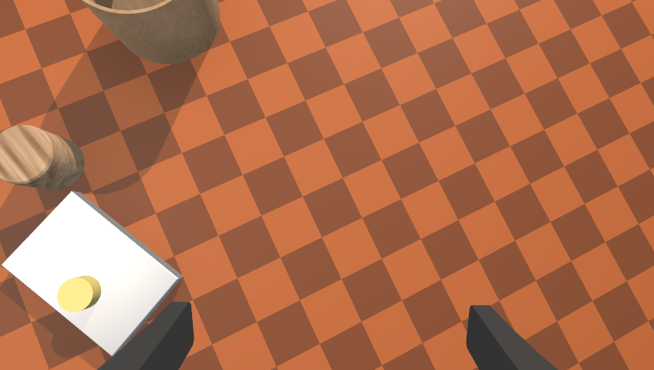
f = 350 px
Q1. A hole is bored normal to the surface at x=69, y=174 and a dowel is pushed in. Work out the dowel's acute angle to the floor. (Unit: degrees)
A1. 0°

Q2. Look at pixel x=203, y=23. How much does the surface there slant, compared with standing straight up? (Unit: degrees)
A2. 1°

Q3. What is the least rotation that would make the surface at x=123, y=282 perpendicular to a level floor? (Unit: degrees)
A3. 90°

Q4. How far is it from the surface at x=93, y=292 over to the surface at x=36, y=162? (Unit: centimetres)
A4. 7 centimetres

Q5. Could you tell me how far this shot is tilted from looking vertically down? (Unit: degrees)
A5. 9°

